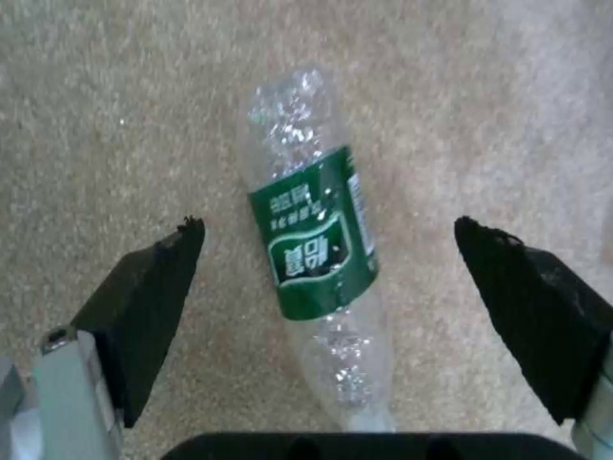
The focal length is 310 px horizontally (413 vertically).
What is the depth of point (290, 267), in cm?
15.5
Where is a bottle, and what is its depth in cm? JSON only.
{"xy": [301, 177], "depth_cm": 14.6}
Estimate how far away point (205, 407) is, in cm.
18.6
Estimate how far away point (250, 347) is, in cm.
19.7
